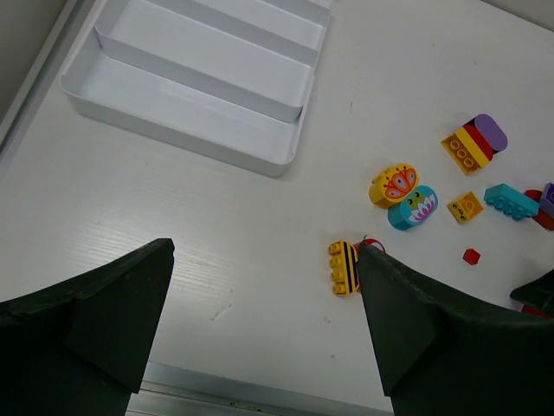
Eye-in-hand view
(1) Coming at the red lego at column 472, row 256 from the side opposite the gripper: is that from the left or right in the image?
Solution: right
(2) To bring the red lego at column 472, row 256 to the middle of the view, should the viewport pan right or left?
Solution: right
